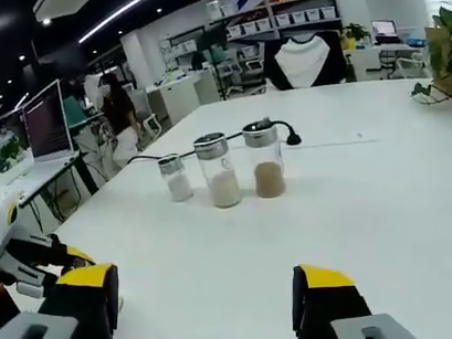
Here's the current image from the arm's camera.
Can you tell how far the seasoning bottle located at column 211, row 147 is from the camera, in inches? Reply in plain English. Its depth is about 14.0 in.
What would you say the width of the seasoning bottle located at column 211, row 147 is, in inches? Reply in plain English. 1.9 in or so.
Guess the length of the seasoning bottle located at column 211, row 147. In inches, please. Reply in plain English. 5.0 in end to end.
